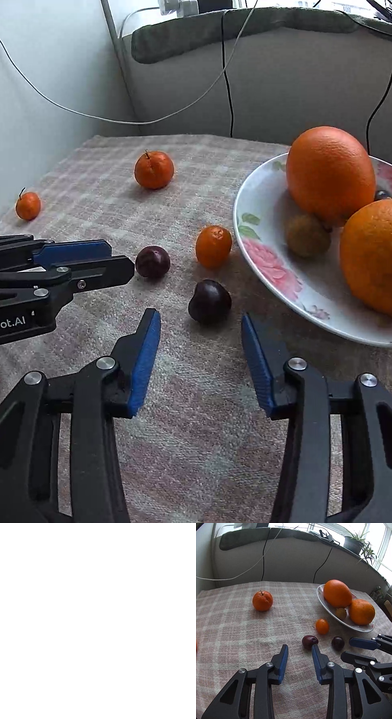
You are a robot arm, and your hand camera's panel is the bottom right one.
camera range to the point at column 356, row 623 (cm)	18
nearer to lens (the point at column 242, row 639 / the small brownish fruit at column 341, row 613)	point at column 242, row 639
farther from viewpoint the point at column 235, row 653 vs the point at column 340, row 570	point at column 340, row 570
farthest of the point at column 330, row 623 and the small mandarin at column 321, row 626	point at column 330, row 623
